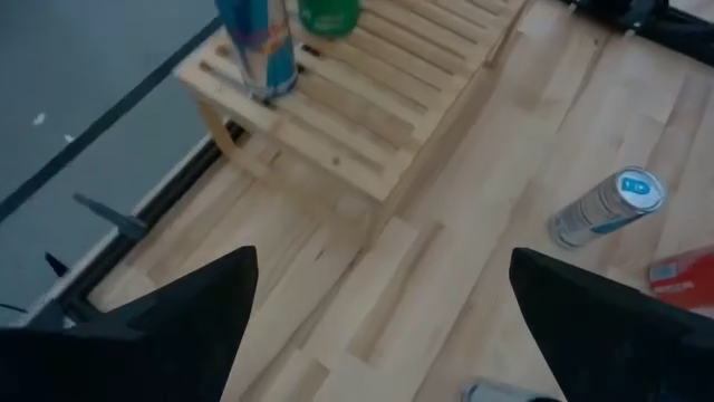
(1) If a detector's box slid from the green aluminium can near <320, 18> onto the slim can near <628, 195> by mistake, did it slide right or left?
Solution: Right
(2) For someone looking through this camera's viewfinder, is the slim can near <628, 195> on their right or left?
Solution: Right
